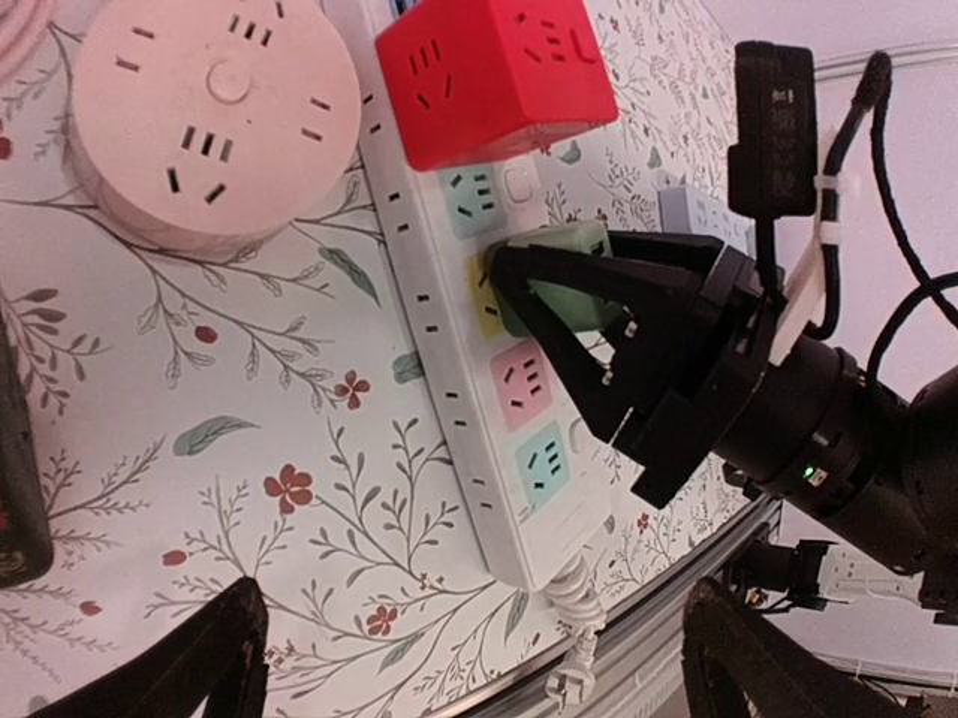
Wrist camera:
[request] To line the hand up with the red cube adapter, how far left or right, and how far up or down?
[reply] Move the gripper 0.005 m to the right and 0.103 m up.
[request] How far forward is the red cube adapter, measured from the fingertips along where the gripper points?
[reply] Roughly 0.101 m ahead of the tips.
